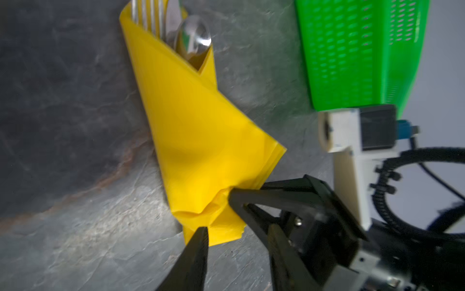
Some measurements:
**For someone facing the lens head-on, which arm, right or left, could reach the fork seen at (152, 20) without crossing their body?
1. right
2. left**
1

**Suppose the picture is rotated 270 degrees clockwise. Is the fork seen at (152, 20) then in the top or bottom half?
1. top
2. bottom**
2

